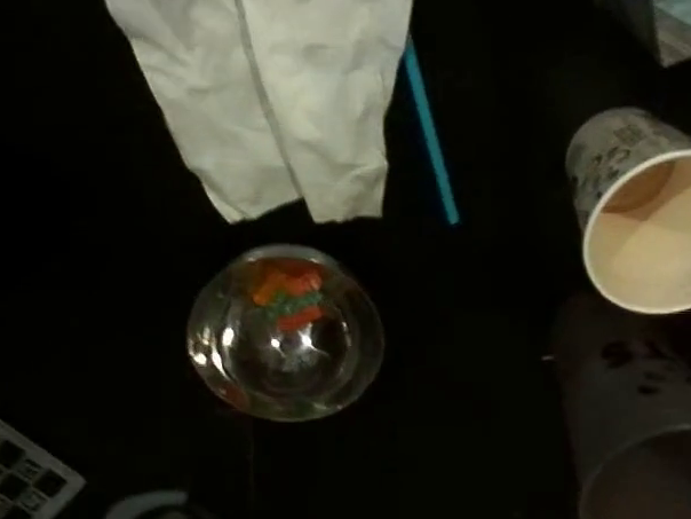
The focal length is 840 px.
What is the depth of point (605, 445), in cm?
41.7
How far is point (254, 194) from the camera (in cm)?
52.7
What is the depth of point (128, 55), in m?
0.488
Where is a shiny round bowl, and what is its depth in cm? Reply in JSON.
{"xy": [285, 329], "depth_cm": 55.5}
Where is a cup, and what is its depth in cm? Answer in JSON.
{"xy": [670, 201], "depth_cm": 50.2}
